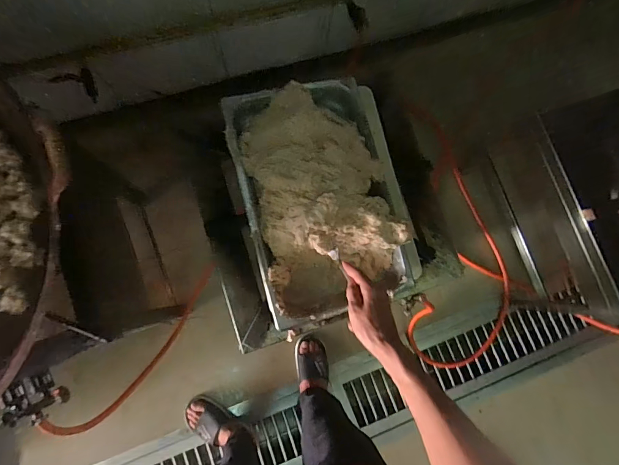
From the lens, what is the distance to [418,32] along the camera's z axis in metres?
1.103

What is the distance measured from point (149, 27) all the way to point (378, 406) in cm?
128.9

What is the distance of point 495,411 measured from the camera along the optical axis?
1507 mm

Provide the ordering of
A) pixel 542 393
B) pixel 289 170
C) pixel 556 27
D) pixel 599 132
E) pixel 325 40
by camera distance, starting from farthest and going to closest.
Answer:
pixel 542 393
pixel 325 40
pixel 599 132
pixel 556 27
pixel 289 170

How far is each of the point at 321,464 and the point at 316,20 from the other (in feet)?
4.250

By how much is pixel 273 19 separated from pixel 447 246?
978 mm

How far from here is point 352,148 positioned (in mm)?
845

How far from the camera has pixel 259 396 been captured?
54.40 inches

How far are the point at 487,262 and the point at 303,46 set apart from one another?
121.7 centimetres

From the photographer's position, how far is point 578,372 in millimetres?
1390

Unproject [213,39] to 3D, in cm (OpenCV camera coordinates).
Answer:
(-33.4, -67.4, 126.4)

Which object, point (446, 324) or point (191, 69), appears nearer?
point (191, 69)

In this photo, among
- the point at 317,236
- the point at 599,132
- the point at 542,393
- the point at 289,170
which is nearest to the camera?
the point at 317,236

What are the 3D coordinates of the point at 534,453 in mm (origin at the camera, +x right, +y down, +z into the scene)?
(883, 867, 1420)

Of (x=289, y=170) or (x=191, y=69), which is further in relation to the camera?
(x=191, y=69)

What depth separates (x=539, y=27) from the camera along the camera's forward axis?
0.877 m

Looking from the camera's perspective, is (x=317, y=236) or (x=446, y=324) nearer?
(x=317, y=236)

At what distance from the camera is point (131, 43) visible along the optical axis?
1.155 m

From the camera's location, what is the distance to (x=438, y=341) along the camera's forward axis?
1518mm

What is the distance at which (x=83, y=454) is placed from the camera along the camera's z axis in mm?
1352

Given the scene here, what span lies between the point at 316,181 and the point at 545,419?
1.402 meters

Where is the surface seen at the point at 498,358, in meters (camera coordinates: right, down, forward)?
(0.799, 0.533, 1.530)

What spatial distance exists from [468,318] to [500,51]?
1.016 meters
